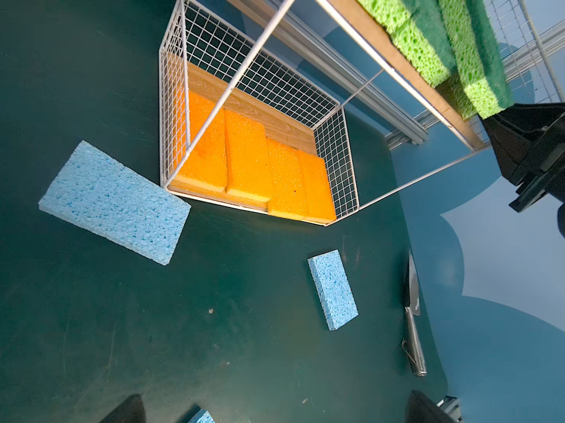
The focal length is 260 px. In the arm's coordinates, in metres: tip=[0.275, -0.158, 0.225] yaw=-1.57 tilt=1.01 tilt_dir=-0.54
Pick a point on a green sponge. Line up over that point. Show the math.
Green sponge: at (410, 20)
Spot straight below the gripper: (137, 364)
Offset right in the picture ~ 0.064 m
Offset up in the picture ~ 0.193 m
Picture right, in the arm's axes = (cos(yaw), sin(yaw)) = (cos(-1.57), sin(-1.57)) = (0.001, -1.000)
Picture up, in the arm's axes = (-sin(yaw), cos(yaw)) = (1.000, 0.001)
Move = offset right * picture right + offset up * picture up = 0.064 * (0.001, -1.000) + 0.193 * (1.000, 0.001) = (0.193, -0.064) m
New position = tip + move = (0.275, -0.158) + (0.193, -0.064) = (0.468, -0.222) m
Length of the move = sqrt(0.193**2 + (-0.064)**2) = 0.203 m
Already lined up (within 0.02 m)? 0.203 >= 0.02, so no
